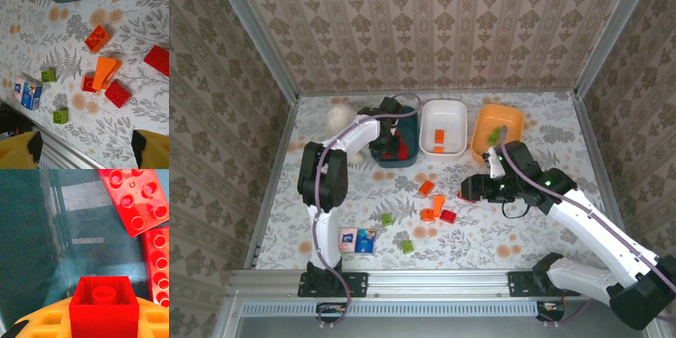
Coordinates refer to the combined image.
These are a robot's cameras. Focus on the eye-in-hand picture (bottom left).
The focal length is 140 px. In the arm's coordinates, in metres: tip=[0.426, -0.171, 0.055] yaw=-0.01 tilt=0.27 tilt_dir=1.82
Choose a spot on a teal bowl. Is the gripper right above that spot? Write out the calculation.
Teal bowl: pixel (23, 246)
Going straight down, the gripper lands at: (106, 283)
Offset right in the picture ≈ -0.051 m
Offset up in the picture ≈ 0.040 m
Picture right, in the arm's axes = (cos(yaw), sin(yaw)) = (cos(-0.01), sin(-0.01)) = (1.000, -0.010)
Picture up, in the arm's axes = (-sin(yaw), cos(yaw)) = (0.010, 1.000)
Move = offset right * picture right + offset up * picture up = -0.051 * (1.000, -0.010) + 0.040 * (0.010, 1.000) = (-0.051, 0.041) m
New position = tip + move = (0.426, -0.171) + (-0.051, 0.041) = (0.375, -0.130) m
Distance to move = sqrt((-0.051)^2 + 0.041^2) = 0.065 m
Lined up (within 0.02 m)? 0.065 >= 0.02, so no
